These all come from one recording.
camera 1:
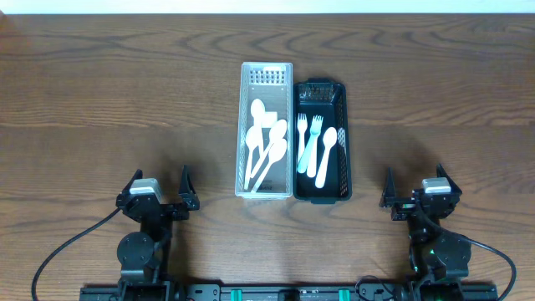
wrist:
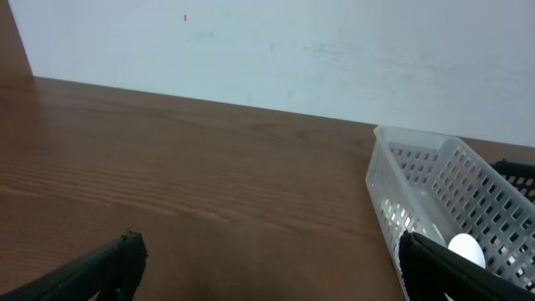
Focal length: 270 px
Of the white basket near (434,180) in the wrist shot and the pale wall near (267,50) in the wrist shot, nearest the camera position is the white basket.
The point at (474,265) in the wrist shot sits three inches from the camera.
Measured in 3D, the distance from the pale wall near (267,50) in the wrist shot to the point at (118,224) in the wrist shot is sixteen inches.
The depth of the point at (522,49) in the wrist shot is twenty-one inches.
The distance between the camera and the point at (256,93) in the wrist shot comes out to twenty-four inches.
